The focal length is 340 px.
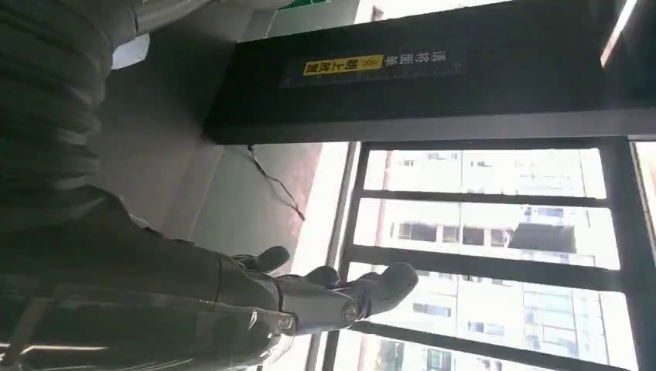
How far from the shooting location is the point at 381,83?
1.123 ft

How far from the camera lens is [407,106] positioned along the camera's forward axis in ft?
1.05

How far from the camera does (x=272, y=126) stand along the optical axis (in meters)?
0.37

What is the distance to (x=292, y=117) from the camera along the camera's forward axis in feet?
1.20

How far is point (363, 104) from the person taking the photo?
0.34 m

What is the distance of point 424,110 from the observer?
0.31 metres
